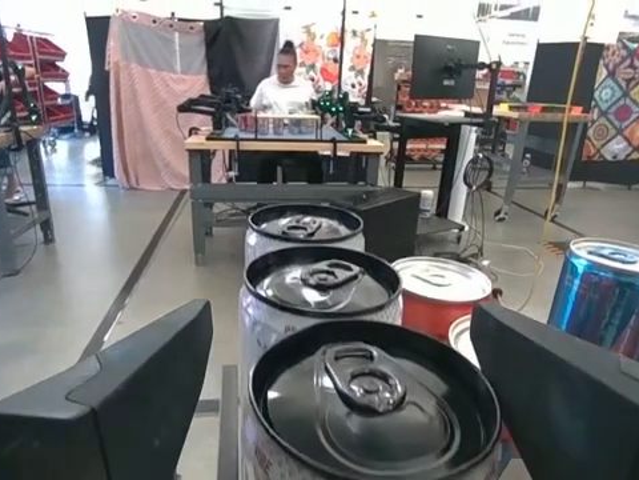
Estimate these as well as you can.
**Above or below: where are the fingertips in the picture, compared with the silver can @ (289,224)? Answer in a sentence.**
In the picture, the fingertips are below the silver can @ (289,224).

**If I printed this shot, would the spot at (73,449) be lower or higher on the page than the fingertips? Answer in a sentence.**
In the shot, the spot at (73,449) appears lower than the fingertips.

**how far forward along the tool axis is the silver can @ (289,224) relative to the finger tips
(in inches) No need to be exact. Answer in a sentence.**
For the fingertips to be even with the silver can @ (289,224), the arm must advance 4 inches.

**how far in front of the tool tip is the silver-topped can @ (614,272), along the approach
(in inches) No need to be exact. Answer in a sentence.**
The along-axis distance from the fingertips to the silver-topped can @ (614,272) works out to 4 inches.

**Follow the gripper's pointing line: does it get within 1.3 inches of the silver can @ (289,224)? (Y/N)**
Y

